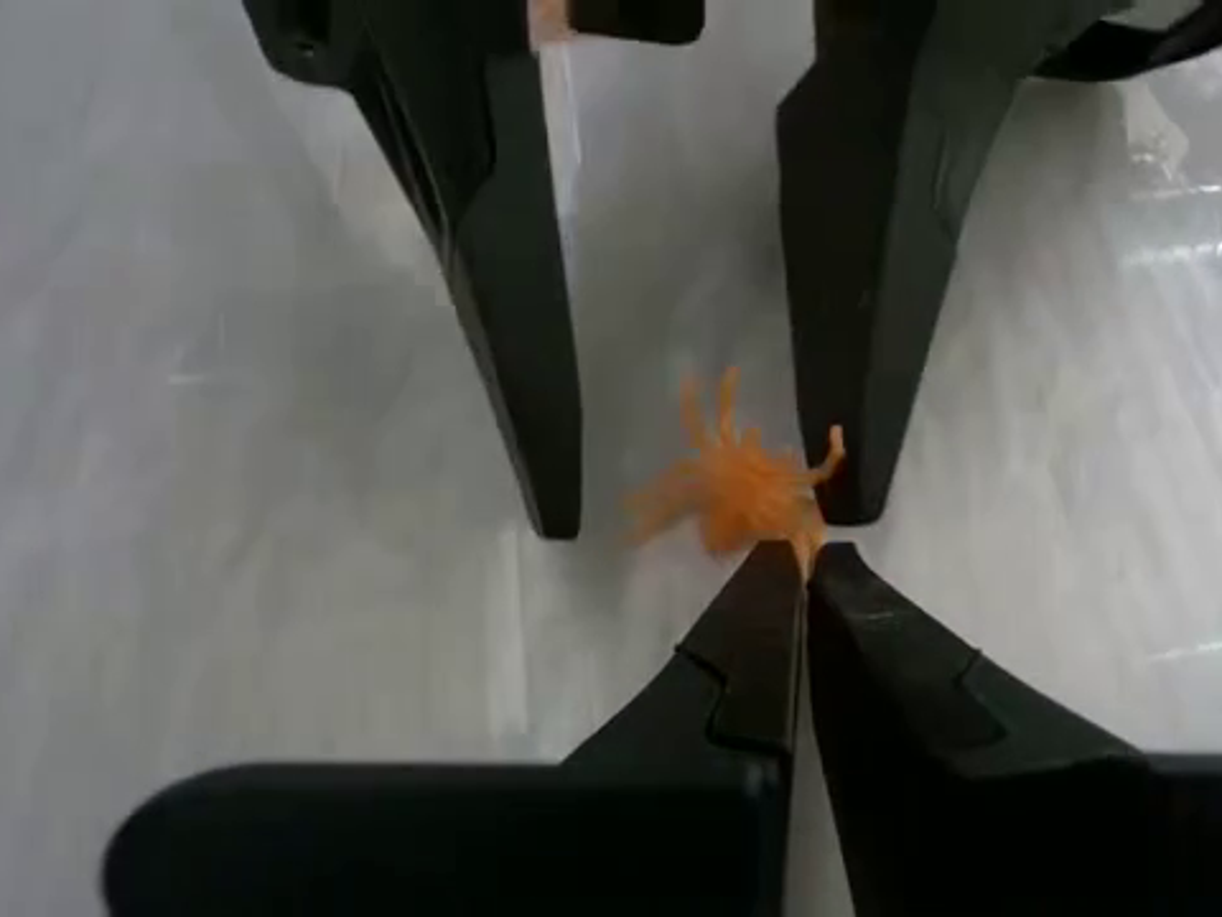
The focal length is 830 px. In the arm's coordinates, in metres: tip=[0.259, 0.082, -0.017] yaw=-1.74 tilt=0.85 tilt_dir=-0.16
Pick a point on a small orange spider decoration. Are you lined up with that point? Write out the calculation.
Small orange spider decoration: at (737, 485)
Where the gripper would land, going straight down: (818, 596)
Error right in the image ≈ -0.010 m
Error up in the image ≈ 0.013 m
Image right, in the arm's axes = (cos(yaw), sin(yaw)) = (cos(-1.74), sin(-1.74)) = (-0.168, -0.986)
Image up, in the arm's axes = (-sin(yaw), cos(yaw)) = (0.986, -0.168)
Move = error right · image right + error up · image up = -0.010 · (-0.168, -0.986) + 0.013 · (0.986, -0.168) = (0.014, 0.008) m
Target = tip + move = (0.259, 0.082) + (0.014, 0.008) = (0.273, 0.090) m
Length of the move = √(0.014² + 0.008²) = 0.016 m
Lined up (within 0.02 m)? 0.016 < 0.02, so yes
